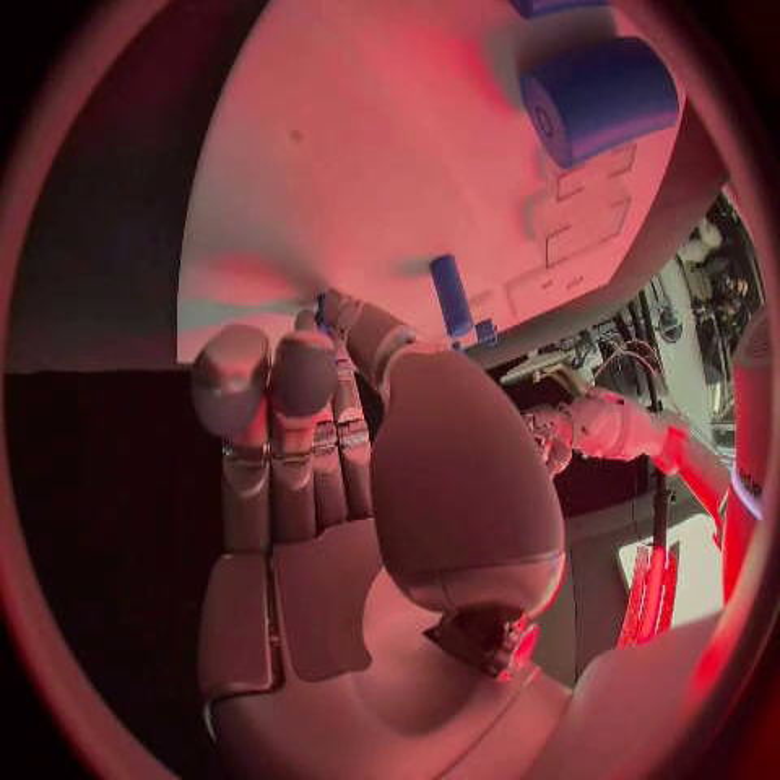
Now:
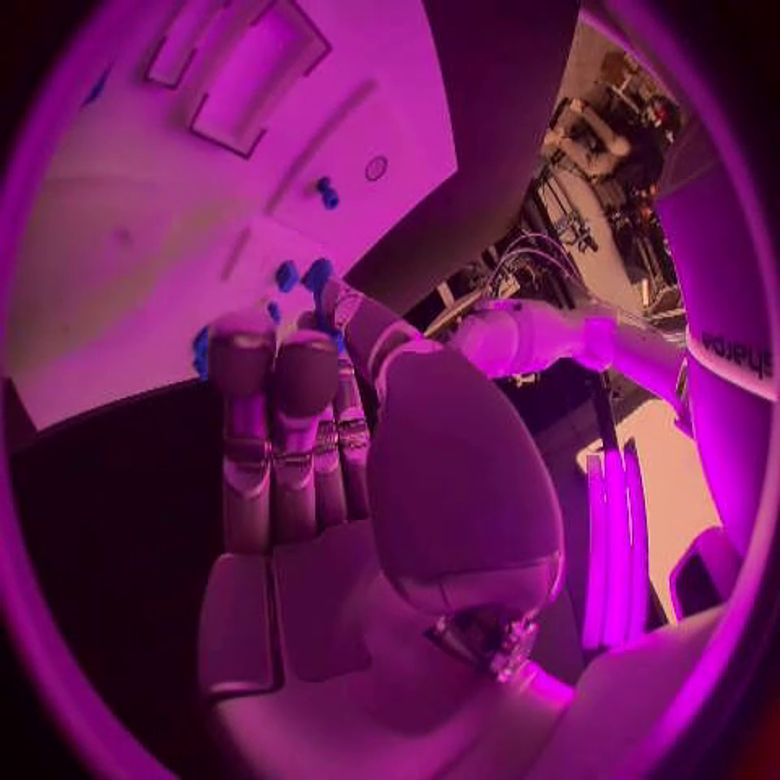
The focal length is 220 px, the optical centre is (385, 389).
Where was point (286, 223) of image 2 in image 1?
[510, 296]
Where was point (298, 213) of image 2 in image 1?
[520, 293]
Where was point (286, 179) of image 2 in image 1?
[532, 272]
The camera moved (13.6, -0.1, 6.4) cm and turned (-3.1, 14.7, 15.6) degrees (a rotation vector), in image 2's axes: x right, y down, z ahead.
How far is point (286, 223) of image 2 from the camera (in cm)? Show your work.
Match in image 1: (510, 296)
Lens distortion: too large to triangulate
Depth ≈ 15.9 cm
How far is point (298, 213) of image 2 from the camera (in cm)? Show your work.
Match in image 1: (520, 293)
Lens distortion: too large to triangulate
Depth ≈ 15.7 cm
